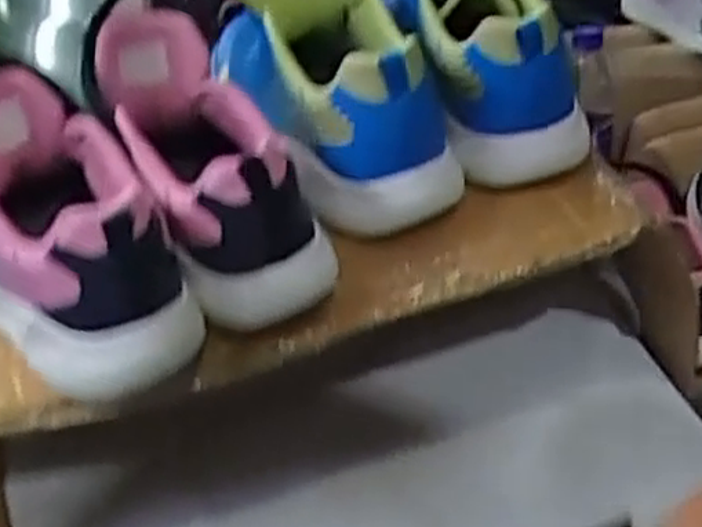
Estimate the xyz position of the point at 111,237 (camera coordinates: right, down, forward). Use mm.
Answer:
(-104, -11, 434)

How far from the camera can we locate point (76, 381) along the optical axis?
0.46 metres

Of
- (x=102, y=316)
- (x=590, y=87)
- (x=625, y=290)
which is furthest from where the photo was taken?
(x=590, y=87)

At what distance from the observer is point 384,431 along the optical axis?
2.004 feet

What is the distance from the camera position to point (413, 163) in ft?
1.77

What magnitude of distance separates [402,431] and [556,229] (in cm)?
16.8

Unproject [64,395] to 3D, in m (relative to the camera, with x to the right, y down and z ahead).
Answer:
(-0.134, 0.062, 0.466)

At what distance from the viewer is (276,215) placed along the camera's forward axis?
0.47m

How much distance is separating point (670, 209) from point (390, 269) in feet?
1.48

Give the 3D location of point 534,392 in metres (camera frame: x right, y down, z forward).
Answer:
(0.115, 0.081, 0.609)

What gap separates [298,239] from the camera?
480mm

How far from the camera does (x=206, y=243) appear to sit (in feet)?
1.56

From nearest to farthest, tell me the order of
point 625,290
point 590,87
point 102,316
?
point 102,316, point 625,290, point 590,87

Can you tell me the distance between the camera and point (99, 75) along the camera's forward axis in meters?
0.51

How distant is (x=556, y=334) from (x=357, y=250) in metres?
0.18

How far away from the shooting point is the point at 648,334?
0.64 meters

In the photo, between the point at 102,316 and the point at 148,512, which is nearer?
the point at 102,316

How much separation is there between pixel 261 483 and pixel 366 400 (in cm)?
8.3

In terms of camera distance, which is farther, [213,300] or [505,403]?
[505,403]

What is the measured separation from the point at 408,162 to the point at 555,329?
18.2 centimetres

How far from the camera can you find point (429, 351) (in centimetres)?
65.3

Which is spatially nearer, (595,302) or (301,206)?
(301,206)

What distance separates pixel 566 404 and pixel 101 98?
1.069 ft
